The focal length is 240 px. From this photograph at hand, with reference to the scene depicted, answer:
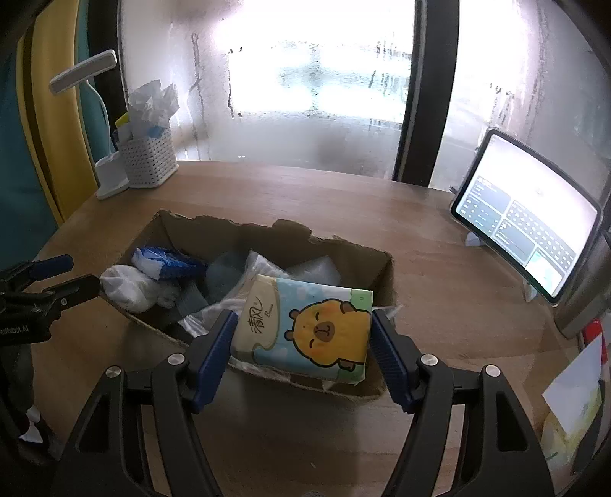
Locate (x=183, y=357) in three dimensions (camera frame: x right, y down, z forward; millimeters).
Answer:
(-44, 40, 73)

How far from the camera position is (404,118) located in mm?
402

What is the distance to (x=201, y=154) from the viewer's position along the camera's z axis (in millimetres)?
548

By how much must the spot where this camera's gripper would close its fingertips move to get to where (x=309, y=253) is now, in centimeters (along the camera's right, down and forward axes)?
(0.5, -3.3, 8.5)

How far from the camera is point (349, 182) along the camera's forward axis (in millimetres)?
421

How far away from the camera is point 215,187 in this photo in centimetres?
40.3

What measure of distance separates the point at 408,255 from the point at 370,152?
289mm

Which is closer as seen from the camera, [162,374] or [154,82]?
[162,374]

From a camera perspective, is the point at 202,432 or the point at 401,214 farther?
the point at 401,214

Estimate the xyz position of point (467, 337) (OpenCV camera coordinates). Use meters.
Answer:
(0.182, 0.097, 0.200)

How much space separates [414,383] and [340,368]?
3.6cm

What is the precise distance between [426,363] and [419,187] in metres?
0.435

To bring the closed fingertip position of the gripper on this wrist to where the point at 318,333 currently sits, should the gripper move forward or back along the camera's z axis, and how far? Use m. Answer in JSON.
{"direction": "back", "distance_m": 0.027}

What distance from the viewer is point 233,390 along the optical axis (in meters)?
0.172

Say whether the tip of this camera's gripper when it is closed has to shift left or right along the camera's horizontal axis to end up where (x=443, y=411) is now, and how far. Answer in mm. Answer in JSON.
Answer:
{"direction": "right", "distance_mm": 40}

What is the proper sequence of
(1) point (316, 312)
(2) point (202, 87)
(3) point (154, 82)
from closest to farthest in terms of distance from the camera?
(1) point (316, 312) < (3) point (154, 82) < (2) point (202, 87)

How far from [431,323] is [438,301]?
3.4cm

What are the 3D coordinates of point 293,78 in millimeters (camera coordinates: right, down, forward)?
(-19, -346, 386)

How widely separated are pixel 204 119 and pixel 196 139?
0.210 ft

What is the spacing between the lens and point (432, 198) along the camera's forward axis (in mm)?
397

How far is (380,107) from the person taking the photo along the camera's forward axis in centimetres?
39.8

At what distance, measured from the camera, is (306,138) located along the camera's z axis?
479 millimetres

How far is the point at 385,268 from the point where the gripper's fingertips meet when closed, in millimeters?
104

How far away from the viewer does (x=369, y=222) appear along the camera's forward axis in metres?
0.338

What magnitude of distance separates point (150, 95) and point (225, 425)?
1.678 feet

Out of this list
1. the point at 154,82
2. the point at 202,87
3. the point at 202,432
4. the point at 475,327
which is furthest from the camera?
the point at 202,87

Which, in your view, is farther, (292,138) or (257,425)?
(292,138)
